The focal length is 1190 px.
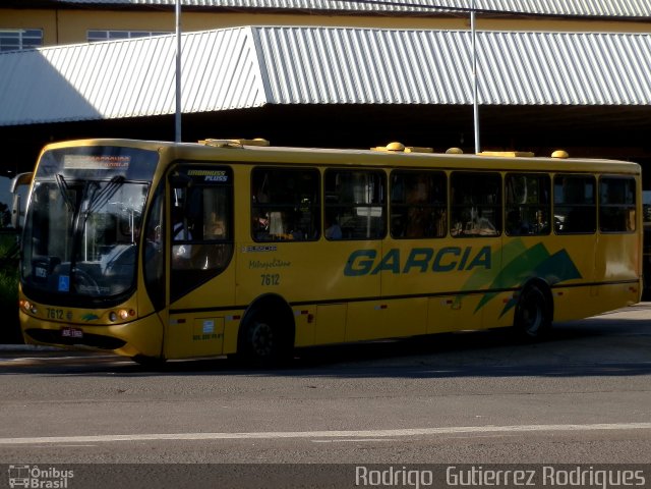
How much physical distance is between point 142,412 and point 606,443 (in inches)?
166

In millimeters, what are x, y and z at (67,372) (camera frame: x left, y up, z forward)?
(3199, -1584, 14766)

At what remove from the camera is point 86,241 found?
1416 centimetres

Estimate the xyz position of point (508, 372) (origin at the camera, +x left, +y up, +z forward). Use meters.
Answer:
(-2.36, -1.65, 15.37)

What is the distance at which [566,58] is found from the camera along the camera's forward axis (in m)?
30.2

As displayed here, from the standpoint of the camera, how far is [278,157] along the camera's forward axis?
1554cm

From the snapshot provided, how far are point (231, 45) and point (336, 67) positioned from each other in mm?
2553

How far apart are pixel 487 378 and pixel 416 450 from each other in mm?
5317

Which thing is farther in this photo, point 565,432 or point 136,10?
point 136,10

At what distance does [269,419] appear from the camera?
10.9 meters

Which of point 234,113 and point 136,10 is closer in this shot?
point 234,113

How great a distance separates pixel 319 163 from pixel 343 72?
41.9 ft

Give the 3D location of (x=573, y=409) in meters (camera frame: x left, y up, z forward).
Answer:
(-2.49, -1.65, 11.95)

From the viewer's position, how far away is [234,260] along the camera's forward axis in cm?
1486

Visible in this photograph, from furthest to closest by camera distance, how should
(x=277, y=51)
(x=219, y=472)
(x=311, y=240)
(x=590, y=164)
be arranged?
(x=277, y=51) → (x=590, y=164) → (x=311, y=240) → (x=219, y=472)

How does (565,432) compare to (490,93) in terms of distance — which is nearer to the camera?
(565,432)

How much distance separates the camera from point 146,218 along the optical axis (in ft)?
45.8

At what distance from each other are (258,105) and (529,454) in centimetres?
1874

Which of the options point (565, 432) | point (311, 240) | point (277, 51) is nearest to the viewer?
point (565, 432)

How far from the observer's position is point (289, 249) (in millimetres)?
15648

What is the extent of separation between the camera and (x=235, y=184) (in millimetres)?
14930

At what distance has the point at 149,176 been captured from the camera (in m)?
14.1

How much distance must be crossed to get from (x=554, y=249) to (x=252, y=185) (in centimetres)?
667
